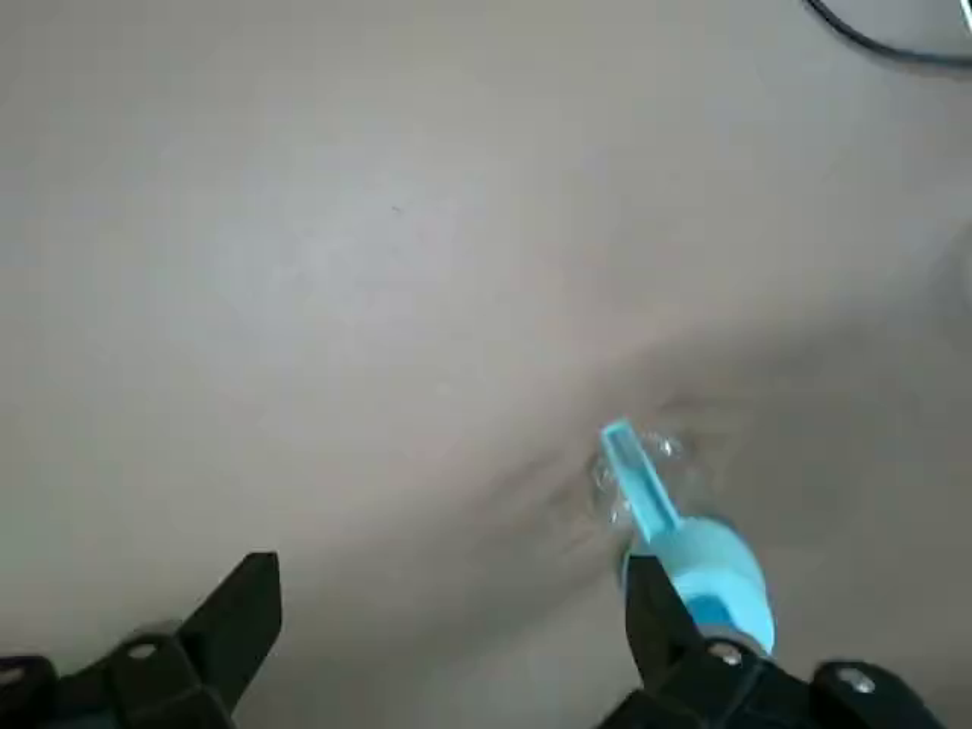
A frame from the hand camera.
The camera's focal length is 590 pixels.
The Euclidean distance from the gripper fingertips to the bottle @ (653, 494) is 170 mm.
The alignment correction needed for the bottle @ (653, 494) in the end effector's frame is 90 mm to the right and 29 mm down.
